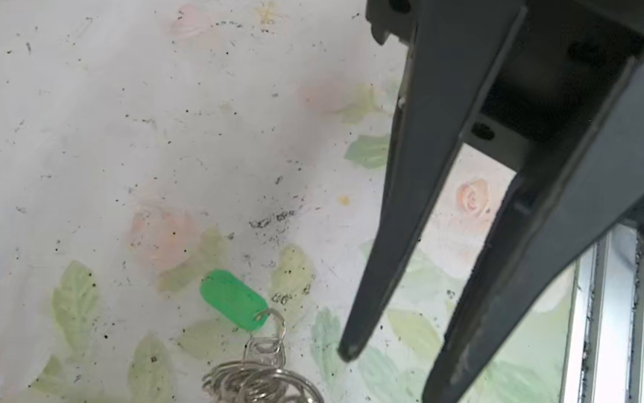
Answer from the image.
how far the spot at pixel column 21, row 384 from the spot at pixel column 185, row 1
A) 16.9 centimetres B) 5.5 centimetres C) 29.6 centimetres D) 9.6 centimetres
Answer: C) 29.6 centimetres
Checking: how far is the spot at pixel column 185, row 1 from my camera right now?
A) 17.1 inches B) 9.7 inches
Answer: A) 17.1 inches
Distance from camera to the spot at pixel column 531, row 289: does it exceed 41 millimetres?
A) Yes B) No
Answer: A) Yes
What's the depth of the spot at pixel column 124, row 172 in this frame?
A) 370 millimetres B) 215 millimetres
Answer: A) 370 millimetres
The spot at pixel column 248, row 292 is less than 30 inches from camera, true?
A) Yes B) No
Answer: A) Yes
